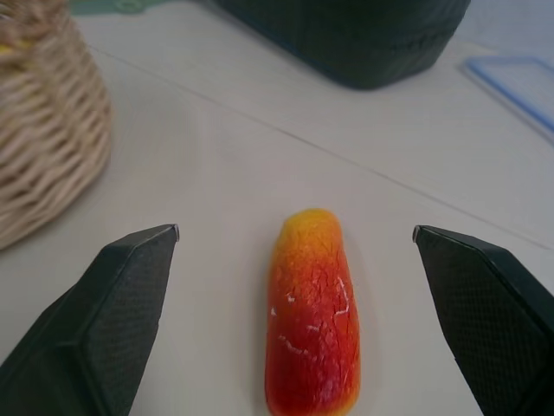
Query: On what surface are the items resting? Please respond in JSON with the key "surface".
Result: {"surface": "pale, smooth tabletop"}
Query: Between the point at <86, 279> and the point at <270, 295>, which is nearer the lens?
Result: Should be the point at <86, 279>.
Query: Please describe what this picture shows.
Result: An elongated red and orange object resembling a fruit lies between two dark gripper fingers, with a wicker basket, a dark container and a blue-edged item in the background.
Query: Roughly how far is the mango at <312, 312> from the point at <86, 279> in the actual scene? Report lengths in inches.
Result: Looks like 4.7 inches.
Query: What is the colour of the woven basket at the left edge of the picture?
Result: Light brown or tan
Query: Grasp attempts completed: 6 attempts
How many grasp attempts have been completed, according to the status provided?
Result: A total of 6 grasp attempts have been completed.
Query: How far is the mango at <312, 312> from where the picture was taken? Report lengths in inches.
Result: Maybe 6.5 inches.
